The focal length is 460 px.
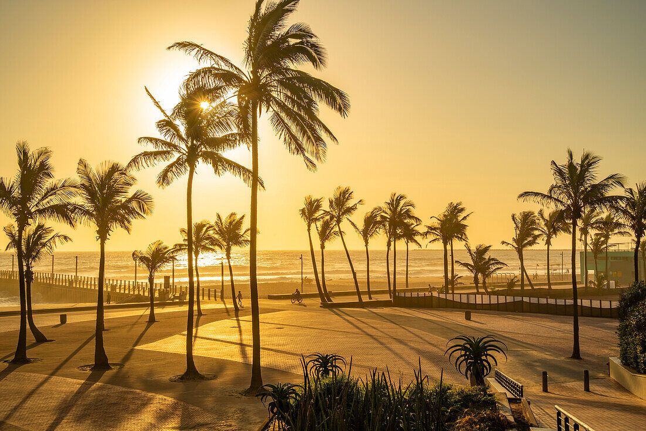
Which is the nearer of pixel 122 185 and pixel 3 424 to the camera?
pixel 3 424

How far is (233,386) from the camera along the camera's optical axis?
16.3 meters

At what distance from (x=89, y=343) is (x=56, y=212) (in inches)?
317

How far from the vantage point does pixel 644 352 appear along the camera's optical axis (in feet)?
51.2

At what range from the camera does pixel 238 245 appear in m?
44.7

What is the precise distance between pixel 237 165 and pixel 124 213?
6.03 m

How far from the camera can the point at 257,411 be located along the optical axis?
43.9ft

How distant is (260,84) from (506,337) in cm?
1924

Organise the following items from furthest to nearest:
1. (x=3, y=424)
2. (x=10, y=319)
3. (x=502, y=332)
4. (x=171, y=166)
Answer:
(x=10, y=319)
(x=502, y=332)
(x=171, y=166)
(x=3, y=424)

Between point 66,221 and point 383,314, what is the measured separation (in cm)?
2530

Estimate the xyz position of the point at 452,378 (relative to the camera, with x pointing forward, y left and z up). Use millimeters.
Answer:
(17067, -4768, -5988)

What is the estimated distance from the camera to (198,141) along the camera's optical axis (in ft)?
60.2

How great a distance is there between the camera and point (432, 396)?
1000 cm

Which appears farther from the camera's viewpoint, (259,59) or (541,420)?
(259,59)

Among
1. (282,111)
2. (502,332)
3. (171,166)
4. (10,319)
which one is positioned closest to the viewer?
(282,111)

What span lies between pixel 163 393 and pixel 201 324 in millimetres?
17812

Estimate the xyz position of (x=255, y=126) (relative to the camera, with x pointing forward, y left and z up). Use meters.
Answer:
(17.54, 2.53, 3.36)

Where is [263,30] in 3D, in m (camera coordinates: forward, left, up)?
(15.83, 2.05, 6.32)

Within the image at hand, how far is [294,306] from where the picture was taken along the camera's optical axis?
4506 centimetres

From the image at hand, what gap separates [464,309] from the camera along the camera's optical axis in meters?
41.4

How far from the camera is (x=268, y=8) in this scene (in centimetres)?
1614

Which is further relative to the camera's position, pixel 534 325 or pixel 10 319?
pixel 10 319

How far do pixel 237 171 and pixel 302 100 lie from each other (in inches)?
194
